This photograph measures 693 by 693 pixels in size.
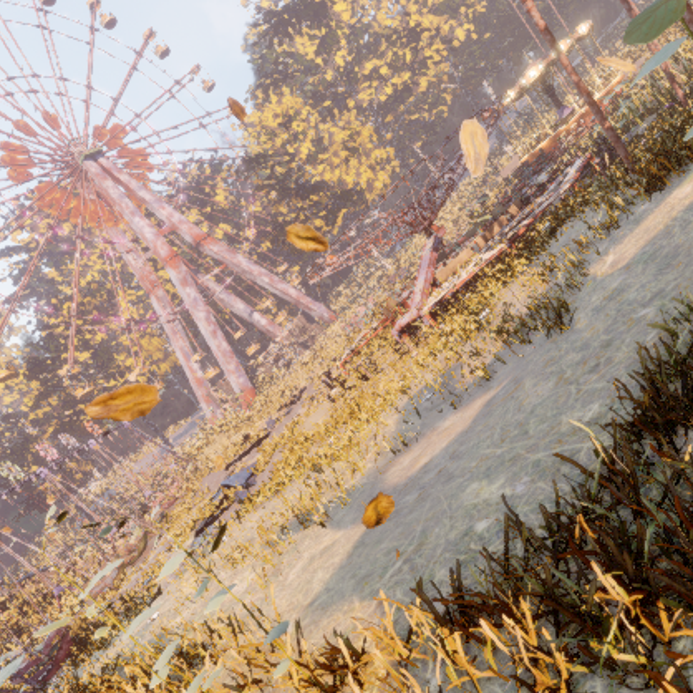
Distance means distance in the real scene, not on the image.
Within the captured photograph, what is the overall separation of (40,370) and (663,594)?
6338 cm

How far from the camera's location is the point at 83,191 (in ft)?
179

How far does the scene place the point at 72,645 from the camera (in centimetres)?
1801

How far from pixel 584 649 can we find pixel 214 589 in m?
7.54

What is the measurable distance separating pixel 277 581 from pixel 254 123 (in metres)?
47.7

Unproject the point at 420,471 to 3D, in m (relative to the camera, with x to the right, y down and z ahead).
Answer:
(1.01, 1.71, 6.94)

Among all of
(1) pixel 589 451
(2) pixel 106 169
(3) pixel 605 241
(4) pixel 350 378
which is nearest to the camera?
(1) pixel 589 451

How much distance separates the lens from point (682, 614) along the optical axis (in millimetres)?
1965

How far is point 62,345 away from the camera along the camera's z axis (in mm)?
62486

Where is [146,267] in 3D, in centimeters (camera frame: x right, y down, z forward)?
(-1993, -759, 5844)

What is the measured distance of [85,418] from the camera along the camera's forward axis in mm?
60258

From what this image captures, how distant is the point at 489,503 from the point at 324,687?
1946mm

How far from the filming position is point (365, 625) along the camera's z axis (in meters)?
4.16

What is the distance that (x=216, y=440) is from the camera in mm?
44092

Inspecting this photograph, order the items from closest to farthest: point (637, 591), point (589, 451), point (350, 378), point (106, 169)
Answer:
point (637, 591)
point (589, 451)
point (350, 378)
point (106, 169)

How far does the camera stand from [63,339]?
58456 mm

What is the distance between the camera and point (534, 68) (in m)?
32.5

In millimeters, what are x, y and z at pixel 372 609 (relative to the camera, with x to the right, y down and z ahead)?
(224, 2255, 4317)

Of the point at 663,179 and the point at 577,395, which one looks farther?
the point at 663,179

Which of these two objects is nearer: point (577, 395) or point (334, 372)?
point (577, 395)

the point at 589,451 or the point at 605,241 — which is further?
the point at 605,241

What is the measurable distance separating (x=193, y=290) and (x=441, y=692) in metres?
52.7

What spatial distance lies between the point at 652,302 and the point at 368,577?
13.5 feet
